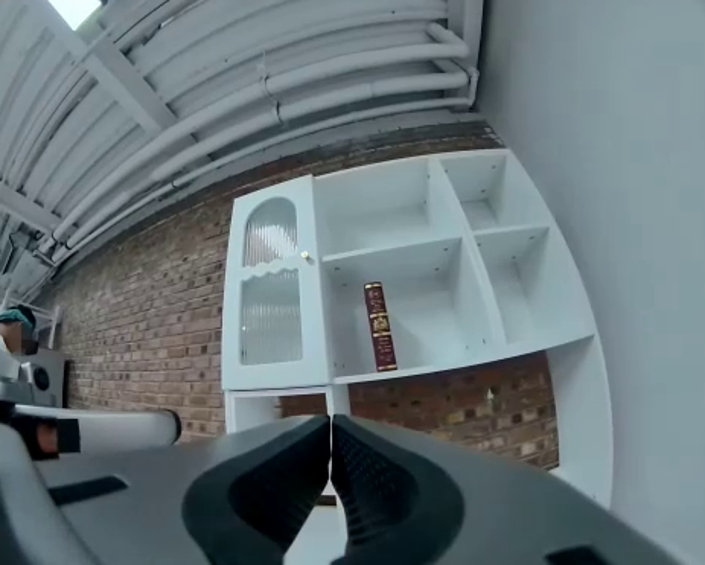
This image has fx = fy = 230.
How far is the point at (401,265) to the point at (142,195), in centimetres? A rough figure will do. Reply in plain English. The distance is about 192 centimeters.
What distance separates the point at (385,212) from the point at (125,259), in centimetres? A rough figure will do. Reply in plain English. approx 191 centimeters
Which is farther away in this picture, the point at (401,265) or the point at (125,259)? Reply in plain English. Farther: the point at (125,259)
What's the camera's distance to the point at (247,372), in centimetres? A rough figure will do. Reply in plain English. Maybe 52 centimeters.
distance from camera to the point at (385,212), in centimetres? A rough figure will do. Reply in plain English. The camera is 91 centimeters from the point at (385,212).
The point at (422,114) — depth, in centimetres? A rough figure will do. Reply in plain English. The camera is 128 centimeters from the point at (422,114).
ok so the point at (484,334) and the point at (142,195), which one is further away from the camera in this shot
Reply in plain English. The point at (142,195), by depth.
